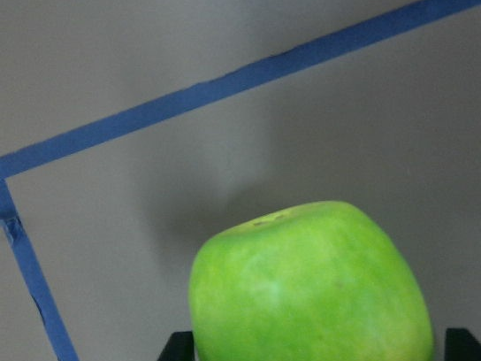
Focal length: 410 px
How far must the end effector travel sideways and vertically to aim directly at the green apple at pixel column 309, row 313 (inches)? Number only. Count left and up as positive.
(0.2, 0.9)
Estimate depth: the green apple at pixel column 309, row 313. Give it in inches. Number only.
5.0
